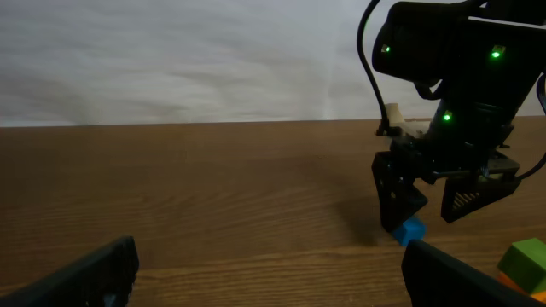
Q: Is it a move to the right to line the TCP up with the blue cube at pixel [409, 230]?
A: yep
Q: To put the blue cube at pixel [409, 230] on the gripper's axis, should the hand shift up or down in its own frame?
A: down
